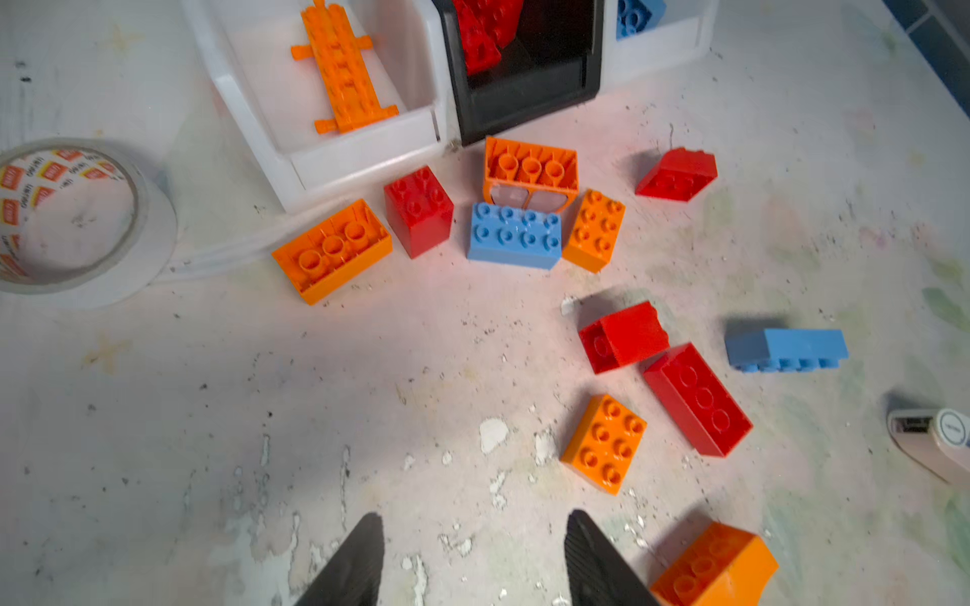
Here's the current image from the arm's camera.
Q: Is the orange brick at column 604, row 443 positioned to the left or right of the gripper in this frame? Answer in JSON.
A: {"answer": "right"}
